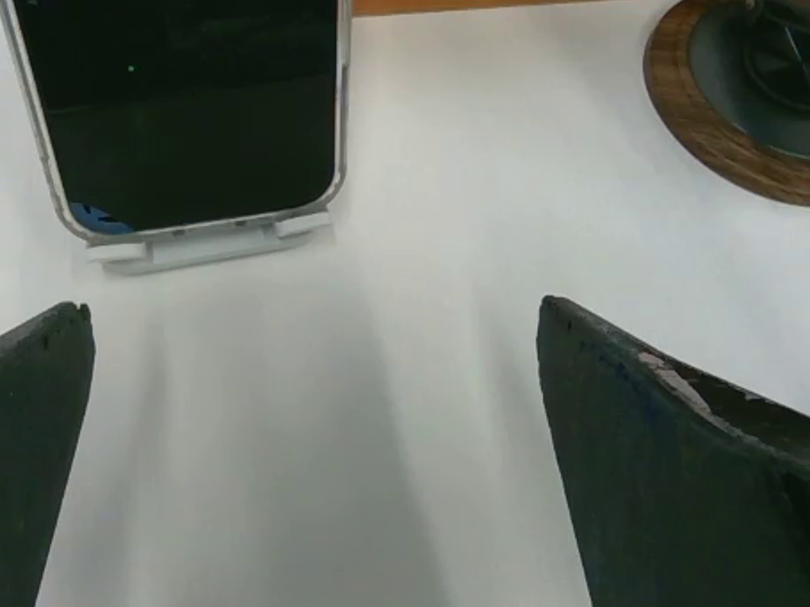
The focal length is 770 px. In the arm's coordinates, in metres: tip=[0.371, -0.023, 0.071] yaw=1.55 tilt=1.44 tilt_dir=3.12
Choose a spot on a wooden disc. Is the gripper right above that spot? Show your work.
Wooden disc: at (791, 180)
Going straight down, the gripper lands at: (309, 418)
Gap right in the picture ~ 0.152 m
Gap up in the picture ~ 0.075 m
Picture right, in the arm's axes = (cos(yaw), sin(yaw)) = (cos(1.55), sin(1.55)) = (0.021, 1.000)
Picture up, in the arm's axes = (-sin(yaw), cos(yaw)) = (-1.000, 0.021)
Move = gap right * picture right + gap up * picture up = 0.152 * (0.021, 1.000) + 0.075 * (-1.000, 0.021) = (-0.072, 0.154) m
Target = tip + move = (0.371, -0.023) + (-0.072, 0.154) = (0.299, 0.131) m
Length of the move = sqrt((-0.072)**2 + 0.154**2) = 0.170 m
Lined up (within 0.02 m)? 0.170 >= 0.02, so no
